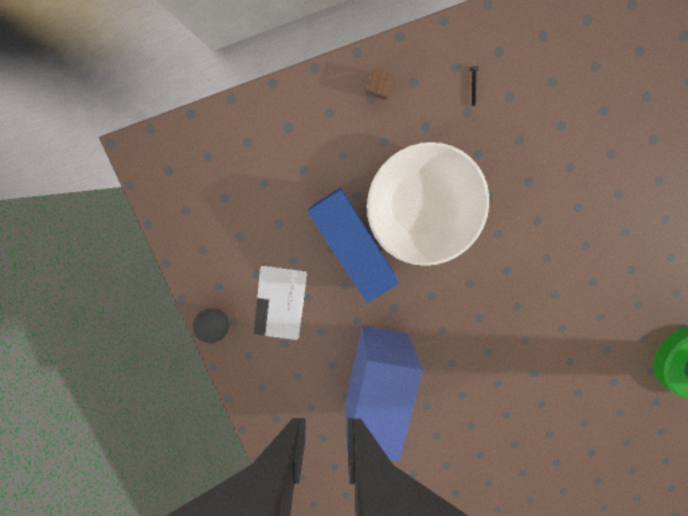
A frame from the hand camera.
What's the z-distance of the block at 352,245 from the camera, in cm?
40.5
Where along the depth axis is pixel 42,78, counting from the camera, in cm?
119.6
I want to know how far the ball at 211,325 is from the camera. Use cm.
43.8
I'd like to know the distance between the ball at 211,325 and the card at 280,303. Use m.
0.080
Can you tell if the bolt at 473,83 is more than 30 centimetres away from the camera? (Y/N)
Y
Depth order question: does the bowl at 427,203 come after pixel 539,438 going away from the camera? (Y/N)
N
